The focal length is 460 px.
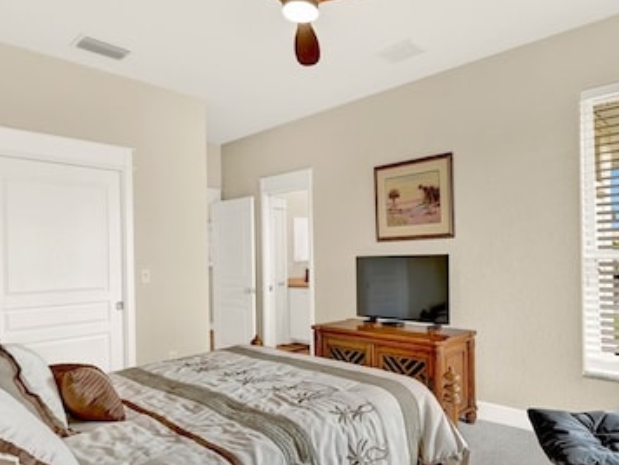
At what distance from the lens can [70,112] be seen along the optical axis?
12.2 feet

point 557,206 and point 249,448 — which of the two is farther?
point 557,206

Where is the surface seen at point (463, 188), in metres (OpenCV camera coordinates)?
(1.24, -0.34, 3.51)

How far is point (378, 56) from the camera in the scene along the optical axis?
3.44m

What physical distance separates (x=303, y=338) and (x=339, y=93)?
10.9 feet

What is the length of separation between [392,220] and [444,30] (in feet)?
5.23

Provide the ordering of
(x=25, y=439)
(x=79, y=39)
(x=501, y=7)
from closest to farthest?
(x=25, y=439) < (x=501, y=7) < (x=79, y=39)

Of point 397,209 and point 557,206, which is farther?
point 397,209

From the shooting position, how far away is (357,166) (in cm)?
434

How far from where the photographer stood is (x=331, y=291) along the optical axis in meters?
4.56

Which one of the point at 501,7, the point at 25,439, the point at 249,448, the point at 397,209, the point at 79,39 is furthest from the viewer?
the point at 397,209

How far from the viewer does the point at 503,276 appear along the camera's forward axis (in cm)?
325

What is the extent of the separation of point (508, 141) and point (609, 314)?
1389mm

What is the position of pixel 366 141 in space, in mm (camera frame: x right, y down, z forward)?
(560, -836, 4278)

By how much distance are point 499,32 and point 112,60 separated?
2.82 m

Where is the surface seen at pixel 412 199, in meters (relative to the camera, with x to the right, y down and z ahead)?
(0.92, -0.28, 3.88)

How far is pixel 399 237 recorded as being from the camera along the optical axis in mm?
3969

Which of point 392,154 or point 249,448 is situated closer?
point 249,448

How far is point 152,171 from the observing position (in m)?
4.13

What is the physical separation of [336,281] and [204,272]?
4.12 ft

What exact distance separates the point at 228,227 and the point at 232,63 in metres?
2.42

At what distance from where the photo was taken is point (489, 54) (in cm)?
336

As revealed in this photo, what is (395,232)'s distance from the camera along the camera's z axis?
13.1ft
